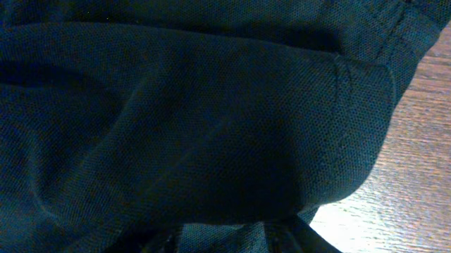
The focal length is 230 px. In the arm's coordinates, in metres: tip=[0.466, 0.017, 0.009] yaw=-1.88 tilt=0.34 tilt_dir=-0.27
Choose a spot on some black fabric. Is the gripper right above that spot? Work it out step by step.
Black fabric: pixel (196, 111)
Going straight down, the gripper lands at: (223, 198)
Error right in the image ≈ -0.011 m
Error up in the image ≈ 0.041 m
Image right, in the arm's axes = (cos(yaw), sin(yaw)) = (cos(-1.88), sin(-1.88)) = (-0.304, -0.953)
Image up, in the arm's axes = (-sin(yaw), cos(yaw)) = (0.953, -0.304)
Move = error right × image right + error up × image up = -0.011 × (-0.304, -0.953) + 0.041 × (0.953, -0.304) = (0.042, -0.002) m
New position = tip + move = (0.466, 0.017) + (0.042, -0.002) = (0.508, 0.015) m
Distance to move = √(0.042² + (-0.002)²) = 0.042 m
Lined up (within 0.02 m)? 0.042 ≥ 0.02, so no
